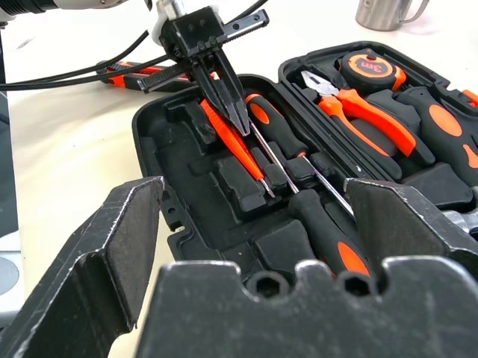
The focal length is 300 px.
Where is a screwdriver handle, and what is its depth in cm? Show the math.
Position in the image: (272, 124)
Endpoints: (264, 135), (284, 118)
Apparent size = sqrt((284 - 264)^2 + (135 - 118)^2) = 26 px
True size ≈ 2.3 cm
Distance from the camera = focal length * true size / apparent size = 300 * 2.3 / 26 = 26.5 cm
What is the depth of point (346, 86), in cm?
29.4
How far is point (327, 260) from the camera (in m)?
0.183
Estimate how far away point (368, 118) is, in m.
0.259
